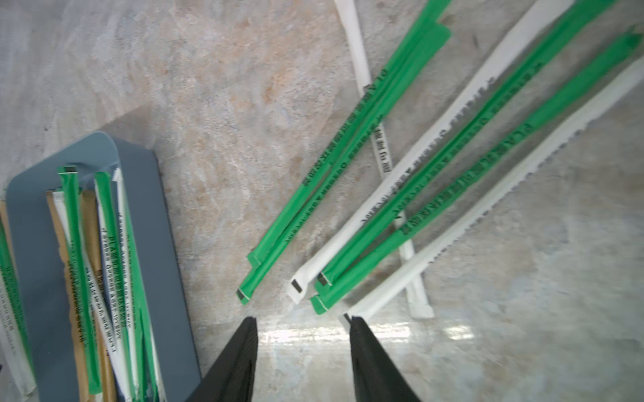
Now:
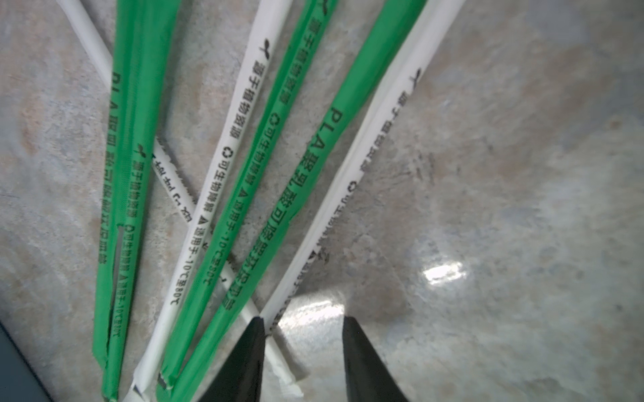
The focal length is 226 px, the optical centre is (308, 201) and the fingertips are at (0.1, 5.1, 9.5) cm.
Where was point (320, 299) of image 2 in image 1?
[465, 249]
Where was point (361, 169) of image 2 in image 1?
[538, 166]
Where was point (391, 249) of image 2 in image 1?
[532, 223]
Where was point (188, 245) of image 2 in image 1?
[390, 184]
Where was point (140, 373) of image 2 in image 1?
[308, 268]
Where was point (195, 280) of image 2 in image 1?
[381, 210]
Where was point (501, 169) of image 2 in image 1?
[626, 187]
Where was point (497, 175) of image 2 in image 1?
[623, 190]
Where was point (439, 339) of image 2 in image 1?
[553, 295]
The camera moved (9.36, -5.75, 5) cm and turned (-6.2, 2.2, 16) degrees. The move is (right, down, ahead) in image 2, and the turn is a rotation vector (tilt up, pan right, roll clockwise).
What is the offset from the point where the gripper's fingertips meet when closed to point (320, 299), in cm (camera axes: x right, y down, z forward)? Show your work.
Same point in image 1: (465, 249)
Lens distortion: small
With the camera's turn undone = (465, 249) rotated by (6.2, -2.2, -16) degrees = (455, 181)
Shift in x = 455 − 320 = 135 px
Pixels from centre = 455 − 308 = 147 px
Depth = (focal length × move right − pixels from centre × move ahead) ÷ shift = (226 × 9.36 − 147 × 5) ÷ 135 = (2115.36 − 735) ÷ 135 = 1380.36 ÷ 135 = 10.2 cm
Right of the camera ≈ 0.6 cm
Down from the camera ≈ 4.2 cm
From the fingertips = (right, down, depth) − fingertips = (0.6, 4.2, 10.2) − (0.1, 5.1, 9.5) = (0.5, -0.9, 0.7) cm
Between the fingers? maybe
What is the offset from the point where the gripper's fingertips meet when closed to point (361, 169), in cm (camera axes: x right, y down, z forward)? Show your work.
Same point in image 1: (538, 166)
Lens distortion: small
With the camera's turn undone = (538, 166) rotated by (6.2, -2.2, -16) degrees = (508, 81)
Shift in x = 508 − 361 = 147 px
Pixels from centre = 508 − 308 = 200 px
Depth = (focal length × move right − pixels from centre × move ahead) ÷ shift = (226 × 9.36 − 200 × 5) ÷ 147 = (2115.36 − 1000) ÷ 147 = 1115.36 ÷ 147 = 7.6 cm
Right of the camera = (x − centre x) × depth ÷ focal length = (361 − 308) × 7.6 ÷ 226 = 1.8 cm
Down from the camera = (y − centre y) × depth ÷ focal length = (169 − 201) × 7.6 ÷ 226 = -1.1 cm
From the fingertips = (right, down, depth) − fingertips = (1.8, -1.1, 7.6) − (0.1, 5.1, 9.5) = (1.7, -6.2, -1.9) cm
Between the fingers? no
